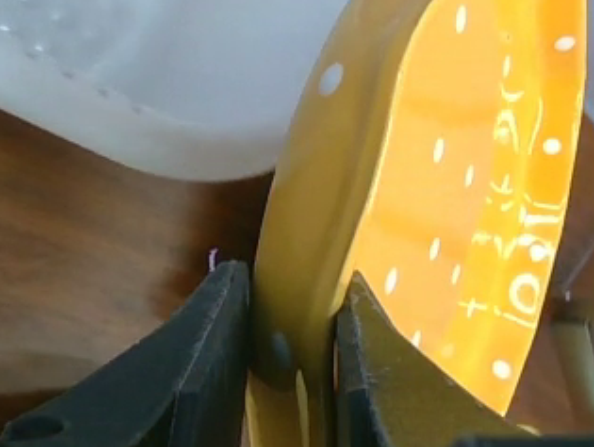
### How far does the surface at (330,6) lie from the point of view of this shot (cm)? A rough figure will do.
30 cm

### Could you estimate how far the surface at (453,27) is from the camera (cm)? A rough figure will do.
19 cm

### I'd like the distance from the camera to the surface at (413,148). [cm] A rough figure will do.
19 cm

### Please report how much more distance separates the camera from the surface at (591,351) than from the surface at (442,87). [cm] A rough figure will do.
36 cm

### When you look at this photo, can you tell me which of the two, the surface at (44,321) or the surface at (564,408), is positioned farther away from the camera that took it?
The surface at (564,408)

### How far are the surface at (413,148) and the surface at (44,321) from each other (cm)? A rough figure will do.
24 cm

